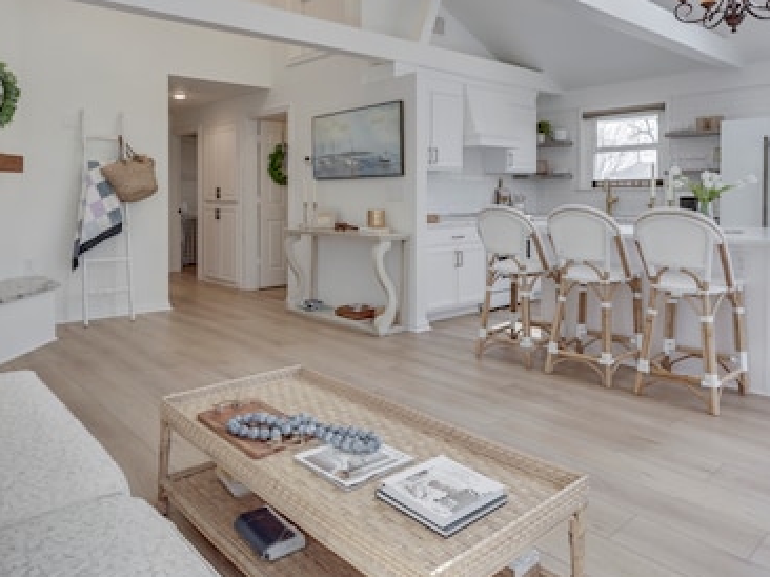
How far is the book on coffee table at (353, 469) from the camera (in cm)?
145.9
